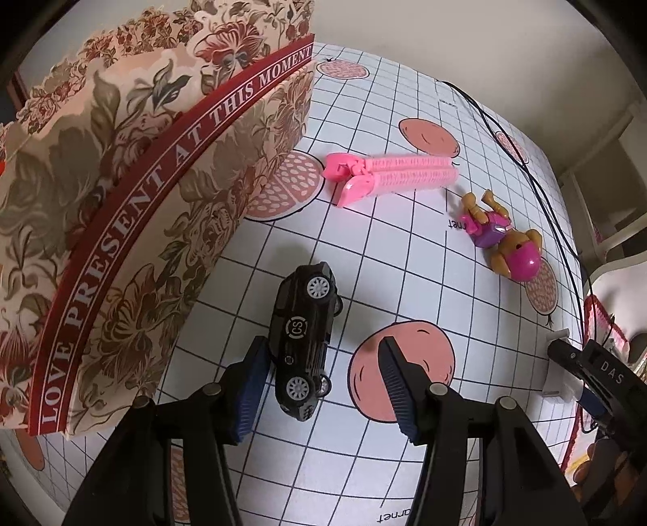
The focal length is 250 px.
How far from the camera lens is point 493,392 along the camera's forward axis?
13.4 cm

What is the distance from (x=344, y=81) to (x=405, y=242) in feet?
0.686

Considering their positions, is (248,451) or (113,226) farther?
(248,451)

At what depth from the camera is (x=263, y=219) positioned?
149 millimetres

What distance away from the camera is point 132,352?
0.076m

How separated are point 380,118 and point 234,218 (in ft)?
0.567

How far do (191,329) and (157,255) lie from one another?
0.061 meters

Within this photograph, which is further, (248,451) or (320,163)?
(320,163)

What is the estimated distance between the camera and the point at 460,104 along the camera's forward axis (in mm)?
247

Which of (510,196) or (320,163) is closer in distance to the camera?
(320,163)

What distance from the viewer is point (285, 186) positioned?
0.158m

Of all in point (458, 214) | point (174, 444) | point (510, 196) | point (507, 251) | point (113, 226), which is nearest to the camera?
point (113, 226)

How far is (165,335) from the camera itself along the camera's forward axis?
0.103 m

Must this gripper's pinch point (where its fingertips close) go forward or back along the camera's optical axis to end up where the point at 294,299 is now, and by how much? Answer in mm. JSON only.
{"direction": "back", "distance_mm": 23}

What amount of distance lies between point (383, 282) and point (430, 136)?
170mm

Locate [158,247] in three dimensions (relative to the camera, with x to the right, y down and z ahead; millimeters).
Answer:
(-58, -11, 74)

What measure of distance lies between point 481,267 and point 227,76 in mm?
196

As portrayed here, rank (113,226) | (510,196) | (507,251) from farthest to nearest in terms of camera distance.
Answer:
(510,196), (507,251), (113,226)

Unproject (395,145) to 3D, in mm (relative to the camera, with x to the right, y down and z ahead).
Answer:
(63, -116, 187)

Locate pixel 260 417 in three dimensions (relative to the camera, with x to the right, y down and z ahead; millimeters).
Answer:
(-33, 74, 114)

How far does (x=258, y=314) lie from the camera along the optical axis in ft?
0.430

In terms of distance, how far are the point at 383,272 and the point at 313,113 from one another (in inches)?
6.13

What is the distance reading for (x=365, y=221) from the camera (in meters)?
0.158

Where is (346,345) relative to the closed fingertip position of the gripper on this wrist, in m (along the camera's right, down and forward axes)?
(0.013, 0.002, 0.002)

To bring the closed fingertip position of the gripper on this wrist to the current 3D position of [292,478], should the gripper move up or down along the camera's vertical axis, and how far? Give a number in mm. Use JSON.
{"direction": "down", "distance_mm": 77}

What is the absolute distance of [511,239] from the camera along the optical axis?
0.143 meters

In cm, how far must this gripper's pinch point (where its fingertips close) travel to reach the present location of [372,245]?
6.8
